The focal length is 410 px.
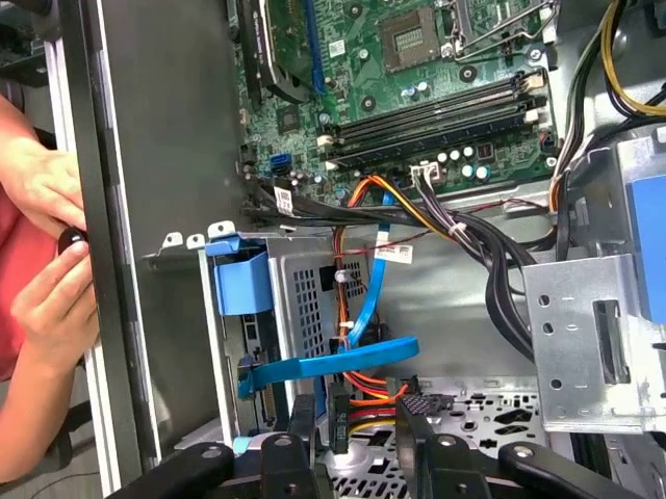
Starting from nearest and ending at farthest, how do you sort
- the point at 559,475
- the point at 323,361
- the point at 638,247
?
1. the point at 559,475
2. the point at 638,247
3. the point at 323,361

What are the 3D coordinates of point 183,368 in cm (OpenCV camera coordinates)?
(-9.4, 7.4, 26.5)

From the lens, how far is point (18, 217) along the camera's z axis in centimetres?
66.1

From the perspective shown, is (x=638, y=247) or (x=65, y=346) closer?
(x=638, y=247)

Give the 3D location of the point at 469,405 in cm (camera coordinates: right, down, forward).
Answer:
(9.6, 10.5, 28.4)

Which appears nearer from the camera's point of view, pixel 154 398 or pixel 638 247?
pixel 638 247

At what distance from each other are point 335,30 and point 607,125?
211 millimetres

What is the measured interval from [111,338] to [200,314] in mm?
76

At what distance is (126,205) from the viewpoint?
0.744ft

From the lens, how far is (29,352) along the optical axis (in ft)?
1.553

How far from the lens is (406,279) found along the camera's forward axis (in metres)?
0.334

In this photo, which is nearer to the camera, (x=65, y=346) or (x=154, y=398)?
(x=154, y=398)

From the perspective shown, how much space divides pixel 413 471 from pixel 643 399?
0.083 m

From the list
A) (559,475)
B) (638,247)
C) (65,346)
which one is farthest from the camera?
(65,346)

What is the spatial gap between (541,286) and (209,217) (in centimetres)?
23.9

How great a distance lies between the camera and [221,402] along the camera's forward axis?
22.0cm

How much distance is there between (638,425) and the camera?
13.7 centimetres

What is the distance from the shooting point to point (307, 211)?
271mm

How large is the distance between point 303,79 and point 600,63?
0.200 metres

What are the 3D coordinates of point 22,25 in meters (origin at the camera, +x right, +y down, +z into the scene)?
(-1.297, -0.964, 1.723)

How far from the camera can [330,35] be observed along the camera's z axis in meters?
0.334

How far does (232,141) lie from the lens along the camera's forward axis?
35.8 cm

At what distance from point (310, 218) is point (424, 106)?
117mm
